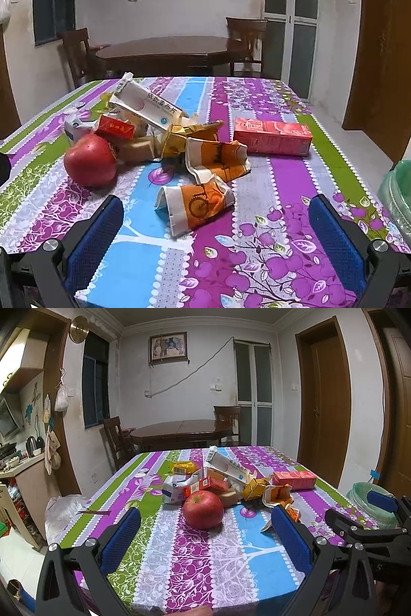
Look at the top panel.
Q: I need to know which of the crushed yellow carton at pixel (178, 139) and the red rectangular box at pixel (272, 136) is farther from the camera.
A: the red rectangular box
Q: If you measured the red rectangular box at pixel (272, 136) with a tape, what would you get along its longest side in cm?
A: 13.2 centimeters
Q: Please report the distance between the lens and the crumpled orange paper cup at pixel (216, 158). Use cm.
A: 33.7 centimeters
